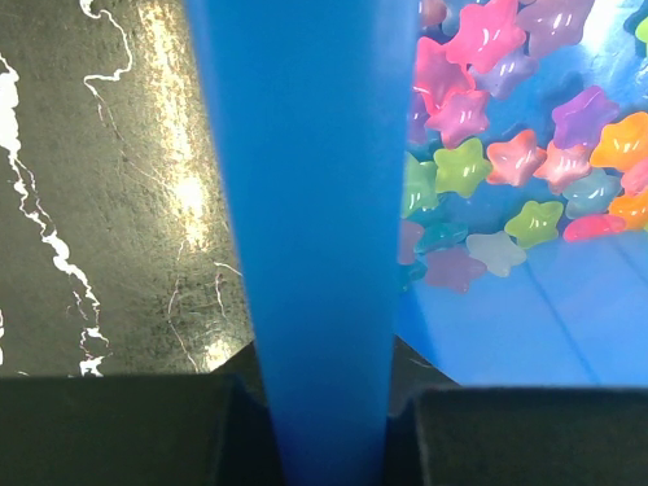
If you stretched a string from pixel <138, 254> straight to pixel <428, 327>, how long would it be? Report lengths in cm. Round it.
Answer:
12 cm.
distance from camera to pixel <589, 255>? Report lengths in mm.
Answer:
176 mm.
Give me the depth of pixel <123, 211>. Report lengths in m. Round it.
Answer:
0.20 m.
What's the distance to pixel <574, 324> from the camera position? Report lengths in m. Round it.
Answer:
0.16 m.
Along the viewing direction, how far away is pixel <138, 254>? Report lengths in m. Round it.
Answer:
0.21 m.
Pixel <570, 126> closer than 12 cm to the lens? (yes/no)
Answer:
No.
